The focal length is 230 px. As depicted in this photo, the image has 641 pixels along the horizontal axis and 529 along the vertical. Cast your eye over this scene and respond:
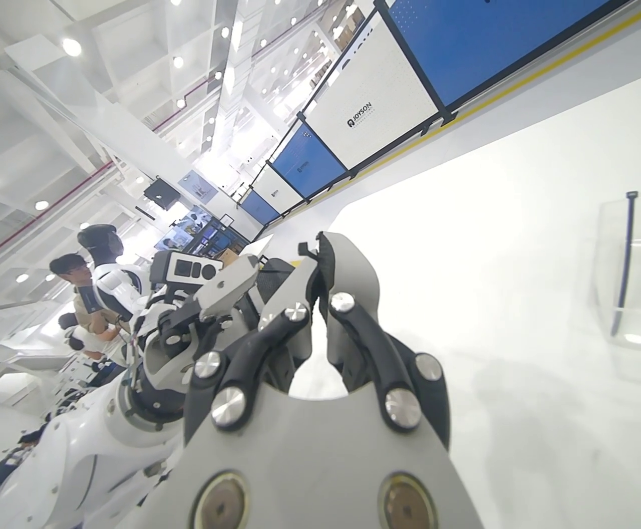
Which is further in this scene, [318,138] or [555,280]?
[318,138]

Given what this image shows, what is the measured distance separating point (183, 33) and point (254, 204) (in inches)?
114.42

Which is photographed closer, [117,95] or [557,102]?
[557,102]

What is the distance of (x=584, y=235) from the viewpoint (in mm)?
204

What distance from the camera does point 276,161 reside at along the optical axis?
384.9 cm

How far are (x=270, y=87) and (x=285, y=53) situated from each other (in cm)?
77.3

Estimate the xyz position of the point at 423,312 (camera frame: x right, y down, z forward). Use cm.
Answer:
(10.8, 8.1, 27.6)

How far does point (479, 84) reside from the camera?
6.239ft

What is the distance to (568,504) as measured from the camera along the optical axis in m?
0.123

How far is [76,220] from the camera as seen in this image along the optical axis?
4.132 m

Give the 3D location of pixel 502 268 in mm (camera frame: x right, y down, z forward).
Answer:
(178, 23, 240)

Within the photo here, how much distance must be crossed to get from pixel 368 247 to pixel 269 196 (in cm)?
452.2

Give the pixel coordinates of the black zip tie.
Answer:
(304, 250)

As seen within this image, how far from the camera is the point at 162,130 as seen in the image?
4.246 meters

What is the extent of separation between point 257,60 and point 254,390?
6593mm

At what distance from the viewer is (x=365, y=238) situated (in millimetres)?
503

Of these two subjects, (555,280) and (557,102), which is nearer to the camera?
(555,280)

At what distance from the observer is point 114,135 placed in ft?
10.635
